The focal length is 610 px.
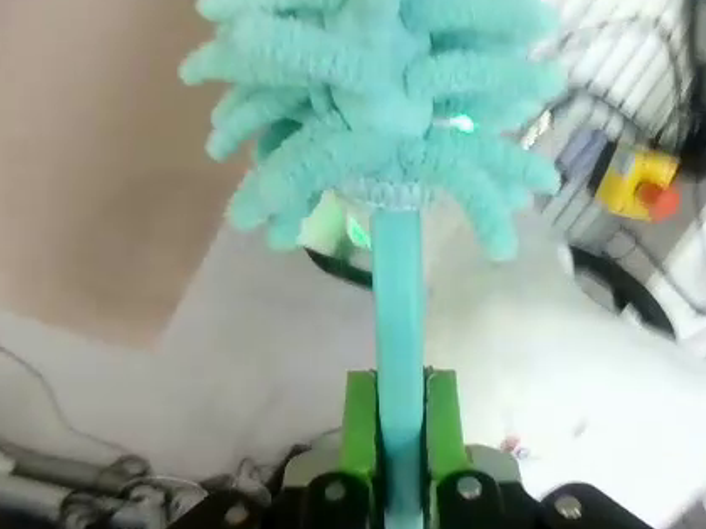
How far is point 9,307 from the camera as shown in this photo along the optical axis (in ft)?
1.34

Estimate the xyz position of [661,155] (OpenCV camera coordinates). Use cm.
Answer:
(36.1, -12.8, 64.9)

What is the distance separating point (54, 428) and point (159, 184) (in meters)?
1.54

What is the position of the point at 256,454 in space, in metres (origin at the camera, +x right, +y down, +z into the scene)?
(-0.316, 0.613, 1.906)

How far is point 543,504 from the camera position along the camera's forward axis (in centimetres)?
9.9

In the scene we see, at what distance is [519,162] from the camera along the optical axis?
0.11 metres

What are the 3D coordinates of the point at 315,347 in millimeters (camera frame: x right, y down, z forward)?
(-106, 236, 1720)

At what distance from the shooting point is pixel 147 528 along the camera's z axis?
166.4cm

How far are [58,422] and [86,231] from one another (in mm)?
1475

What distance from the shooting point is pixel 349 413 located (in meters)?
0.13

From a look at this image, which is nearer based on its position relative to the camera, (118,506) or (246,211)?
(246,211)

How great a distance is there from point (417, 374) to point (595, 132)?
60.2 cm

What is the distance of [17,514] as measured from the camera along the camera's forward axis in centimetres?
149.1

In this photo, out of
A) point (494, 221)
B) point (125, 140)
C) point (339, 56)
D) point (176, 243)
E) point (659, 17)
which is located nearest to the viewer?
point (339, 56)

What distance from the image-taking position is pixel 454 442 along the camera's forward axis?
0.393ft

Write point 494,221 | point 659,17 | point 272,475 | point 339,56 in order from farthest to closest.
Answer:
point 272,475 → point 659,17 → point 494,221 → point 339,56

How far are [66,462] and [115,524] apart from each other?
261 mm

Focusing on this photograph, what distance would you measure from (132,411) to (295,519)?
172.5cm

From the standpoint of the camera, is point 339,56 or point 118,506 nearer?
point 339,56

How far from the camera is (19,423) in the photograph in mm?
1578

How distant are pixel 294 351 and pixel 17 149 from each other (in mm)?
1392

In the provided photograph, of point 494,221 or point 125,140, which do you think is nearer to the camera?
point 494,221

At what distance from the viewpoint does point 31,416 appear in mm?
1575
